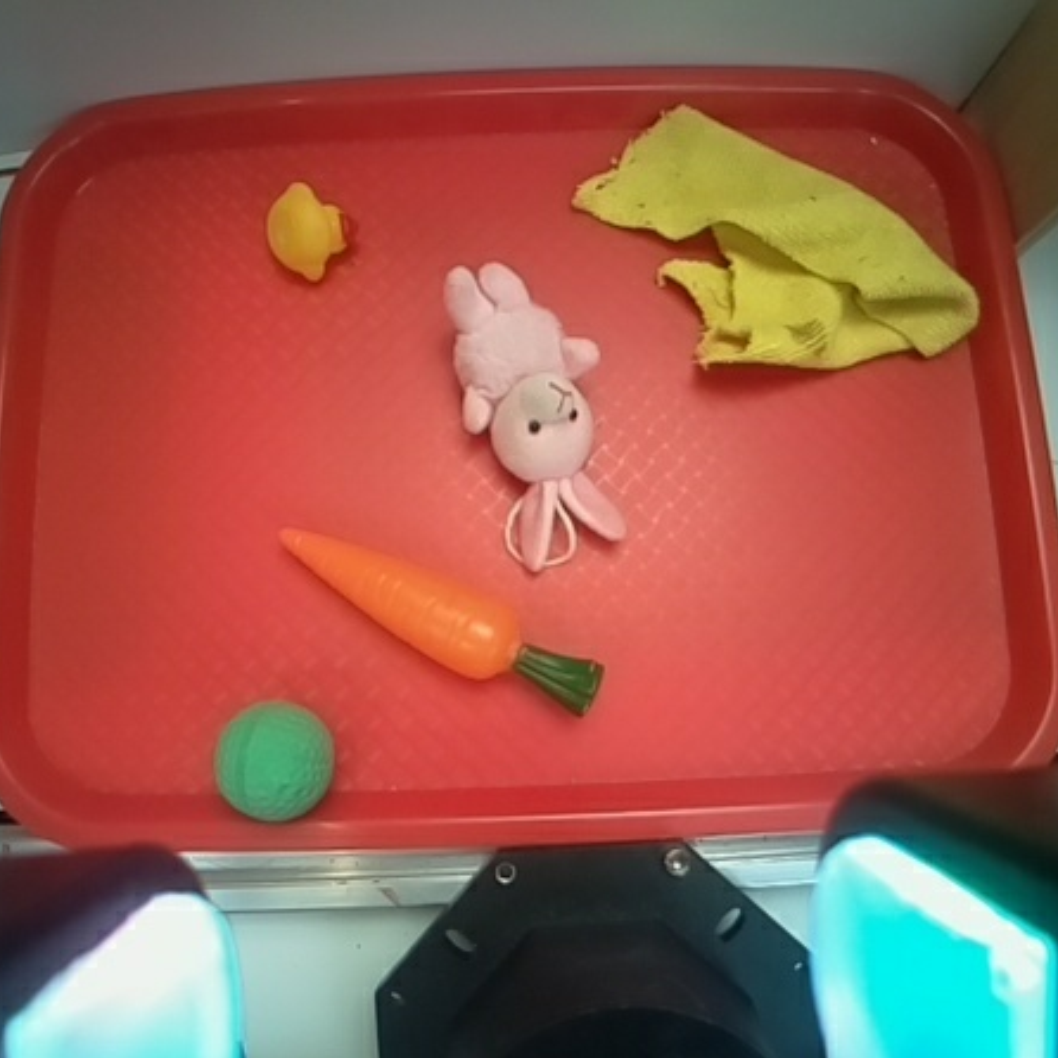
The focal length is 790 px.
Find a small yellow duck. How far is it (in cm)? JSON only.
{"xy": [304, 231], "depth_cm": 28.7}
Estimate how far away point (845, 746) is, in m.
0.288
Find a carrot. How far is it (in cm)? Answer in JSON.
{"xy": [428, 608], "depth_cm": 26.7}
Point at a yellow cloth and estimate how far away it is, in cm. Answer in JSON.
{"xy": [807, 252], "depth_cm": 29.0}
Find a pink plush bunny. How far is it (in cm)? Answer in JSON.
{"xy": [525, 402], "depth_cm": 26.5}
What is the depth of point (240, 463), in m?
0.299
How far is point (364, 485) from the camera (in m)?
0.298
